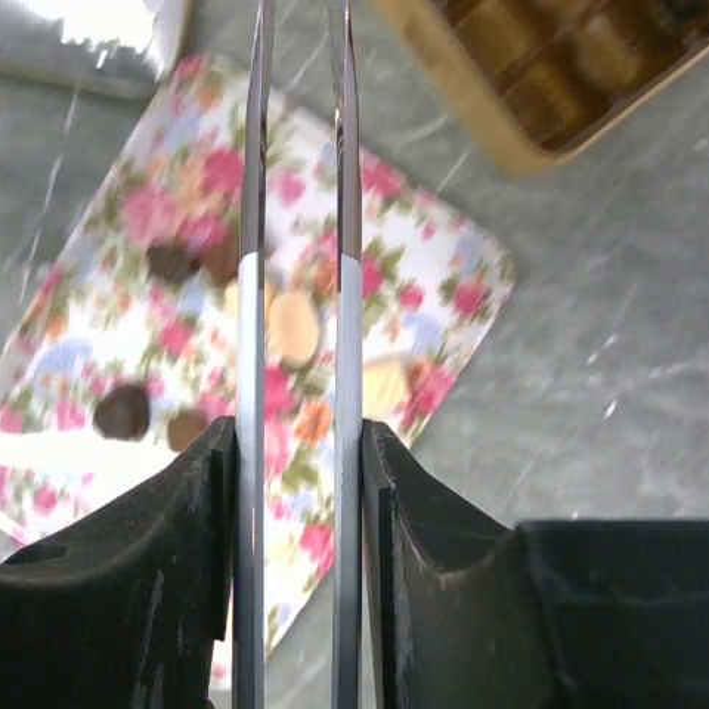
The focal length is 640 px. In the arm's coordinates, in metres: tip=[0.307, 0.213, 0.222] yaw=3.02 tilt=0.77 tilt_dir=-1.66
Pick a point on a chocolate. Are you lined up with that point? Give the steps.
Chocolate: pixel (123, 409)
Going straight down, the gripper lands at: (332, 348)
Error right in the picture: about -0.113 m
Error up in the picture: about -0.032 m
Picture right, in the arm's axes = (cos(yaw), sin(yaw)) = (cos(3.02), sin(3.02)) = (-0.993, 0.121)
Picture up, in the arm's axes = (-sin(yaw), cos(yaw)) = (-0.121, -0.993)
Move = error right * picture right + error up * picture up = -0.113 * (-0.993, 0.121) + (-0.032) * (-0.121, -0.993) = (0.116, 0.018) m
Target = tip + move = (0.307, 0.213) + (0.116, 0.018) = (0.423, 0.231) m
Distance to move = sqrt(0.116^2 + 0.018^2) = 0.117 m
Lined up (within 0.02 m)? 0.117 >= 0.02, so no
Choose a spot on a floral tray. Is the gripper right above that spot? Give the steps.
Floral tray: pixel (115, 325)
Going straight down, the gripper lands at: (332, 348)
Error right in the picture: about -0.121 m
Error up in the picture: about 0.013 m
Picture right, in the arm's axes = (cos(yaw), sin(yaw)) = (cos(3.02), sin(3.02)) = (-0.993, 0.121)
Picture up, in the arm's axes = (-sin(yaw), cos(yaw)) = (-0.121, -0.993)
Move = error right * picture right + error up * picture up = -0.121 * (-0.993, 0.121) + 0.013 * (-0.121, -0.993) = (0.119, -0.028) m
Target = tip + move = (0.307, 0.213) + (0.119, -0.028) = (0.426, 0.185) m
Distance to move = sqrt(0.119^2 + (-0.028)^2) = 0.122 m
Lined up (within 0.02 m)? 0.122 >= 0.02, so no
